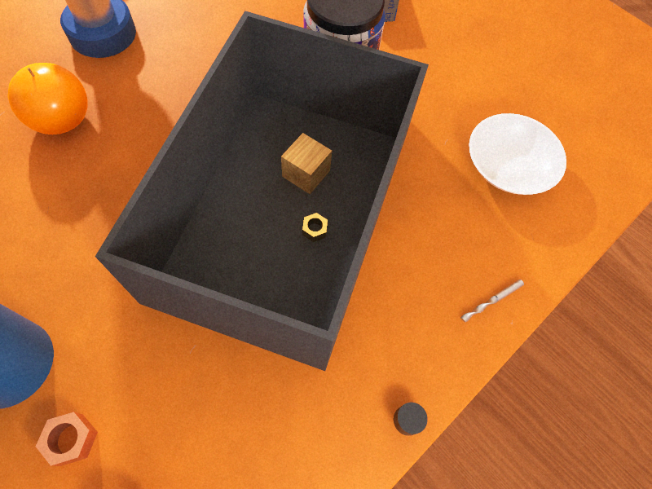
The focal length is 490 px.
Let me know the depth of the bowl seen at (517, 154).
about 59.5 cm
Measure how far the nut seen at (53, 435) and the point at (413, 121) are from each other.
about 50.9 cm
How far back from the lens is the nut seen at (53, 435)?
about 43.0 cm
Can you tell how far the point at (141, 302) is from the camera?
about 48.8 cm
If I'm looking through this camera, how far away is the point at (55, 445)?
about 43.3 cm
